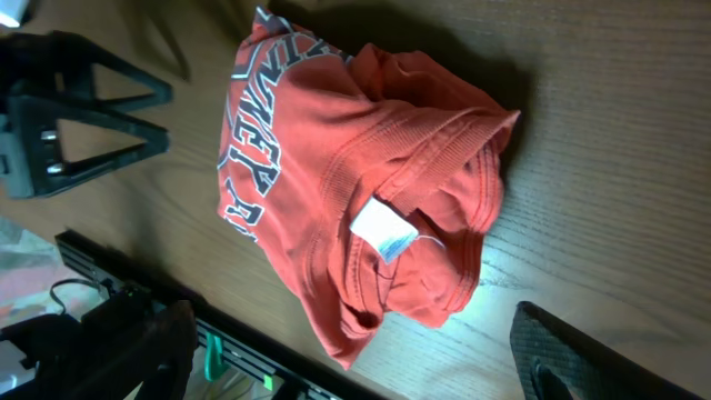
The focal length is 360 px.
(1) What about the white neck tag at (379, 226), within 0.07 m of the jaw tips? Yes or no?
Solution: No.
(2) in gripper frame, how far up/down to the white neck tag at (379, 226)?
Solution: Down by 0.032 m.
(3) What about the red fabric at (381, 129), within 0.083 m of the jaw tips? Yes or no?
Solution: No.
